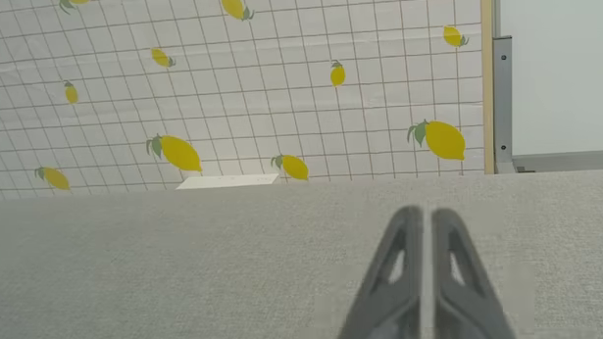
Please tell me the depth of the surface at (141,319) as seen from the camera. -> About 14.2 inches.
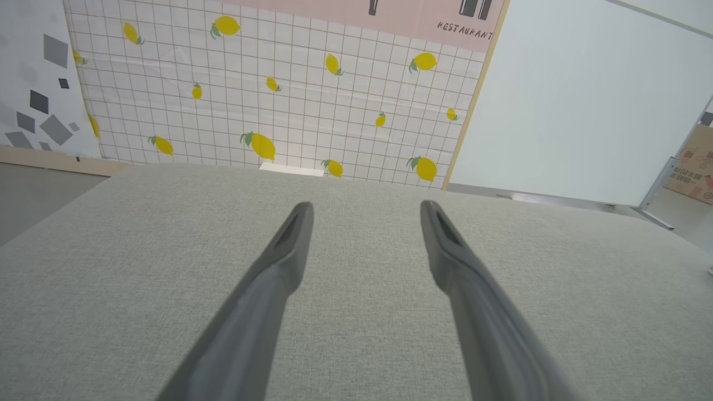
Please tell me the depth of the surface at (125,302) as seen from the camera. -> About 8.3 inches.
